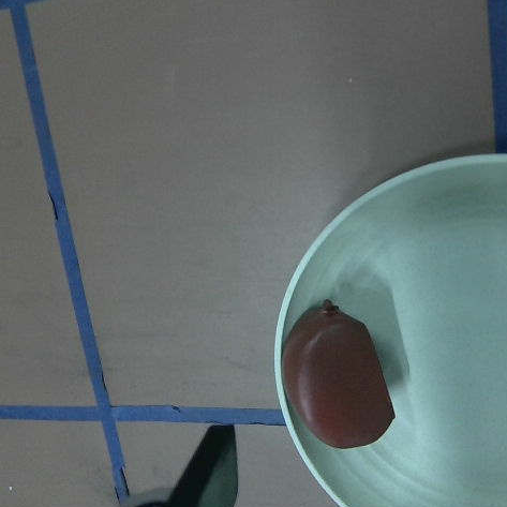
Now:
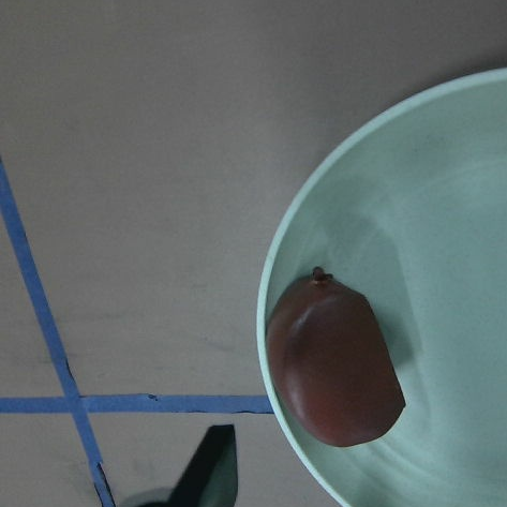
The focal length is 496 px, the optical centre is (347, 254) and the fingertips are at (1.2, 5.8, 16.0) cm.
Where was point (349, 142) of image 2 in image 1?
[358, 202]
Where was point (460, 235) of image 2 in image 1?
[443, 278]
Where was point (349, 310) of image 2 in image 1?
[352, 335]
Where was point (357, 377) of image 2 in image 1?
[356, 390]
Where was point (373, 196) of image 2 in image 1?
[374, 245]
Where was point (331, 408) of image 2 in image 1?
[334, 414]
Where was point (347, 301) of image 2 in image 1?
[350, 328]
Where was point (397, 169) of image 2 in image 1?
[393, 225]
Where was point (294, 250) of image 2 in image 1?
[308, 285]
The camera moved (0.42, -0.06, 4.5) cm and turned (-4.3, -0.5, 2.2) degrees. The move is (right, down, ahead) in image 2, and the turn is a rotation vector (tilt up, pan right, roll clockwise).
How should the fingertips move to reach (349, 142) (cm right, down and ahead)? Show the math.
Match in image 1: (358, 202)
Lens distortion: small
With the camera's turn undone = (358, 202) rotated by (4.3, 0.5, -2.2) degrees = (360, 164)
Disparity in y = 164 - 142 = 22 px
Pixels from centre = 164 - 254 = -90 px
Depth = (focal length * move down - pixels from centre * move ahead) / disparity = (496 * (-0.06) - (-90) * 4.5) / 22 = (-29.76 - (-405)) / 22 = 375.24 / 22 = 17.1 cm
Right of the camera = (x - centre x) * depth / focal length = (349 - 347) * 17.1 / 496 = 0.1 cm
Down from the camera = (y - centre y) * depth / focal length = (142 - 254) * 17.1 / 496 = -3.9 cm
From the fingertips = (right, down, depth) - fingertips = (0.1, -3.9, 17.1) - (1.2, 5.8, 16.0) = (-1.1, -9.7, 1.1) cm
Would closing now pinch that exact spot? no
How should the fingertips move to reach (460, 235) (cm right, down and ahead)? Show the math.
Match in image 1: (443, 278)
Lens distortion: small, but the parallax is too slight for a reliable depth
Estimated depth ~ 18.7 cm
Right of the camera = (x - centre x) * depth / focal length = (460 - 347) * 18.7 / 496 = 4.3 cm
Down from the camera = (y - centre y) * depth / focal length = (235 - 254) * 18.7 / 496 = -0.7 cm
From the fingertips = (right, down, depth) - fingertips = (4.3, -0.7, 18.7) - (1.2, 5.8, 16.0) = (3.1, -6.5, 2.7) cm
Would closing now pinch that exact spot? no
